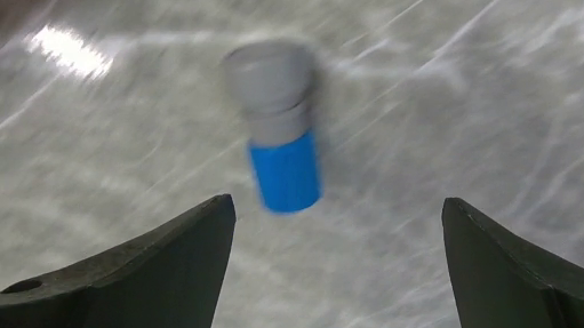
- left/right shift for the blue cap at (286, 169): Left by 2.1 cm.
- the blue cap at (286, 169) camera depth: 18.2 cm.
